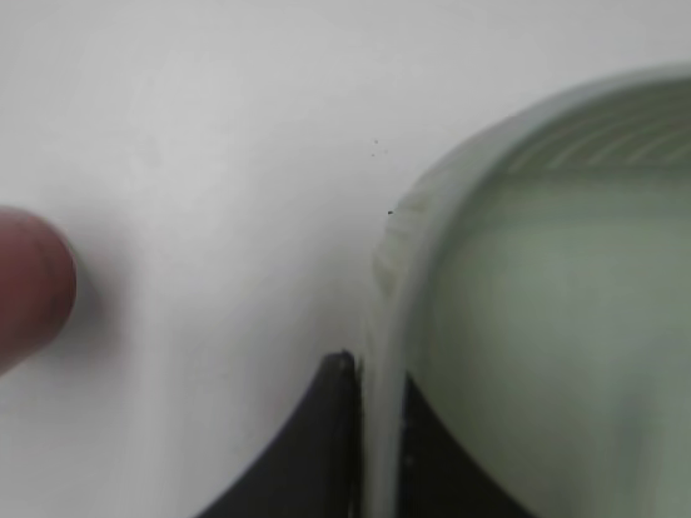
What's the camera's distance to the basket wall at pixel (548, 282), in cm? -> ~18.1 cm.
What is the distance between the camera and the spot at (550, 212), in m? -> ~0.181 m.
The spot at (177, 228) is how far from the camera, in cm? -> ~21.7 cm.
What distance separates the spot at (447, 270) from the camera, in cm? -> ~17.9 cm.
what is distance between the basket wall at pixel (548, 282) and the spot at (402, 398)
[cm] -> ~9.7 cm.
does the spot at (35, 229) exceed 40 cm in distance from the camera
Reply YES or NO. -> NO.
